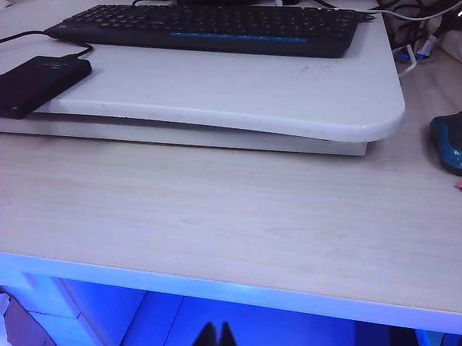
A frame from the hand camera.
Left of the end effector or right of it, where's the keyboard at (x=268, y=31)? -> Right.
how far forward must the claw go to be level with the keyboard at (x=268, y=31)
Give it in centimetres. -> 42.2 centimetres.
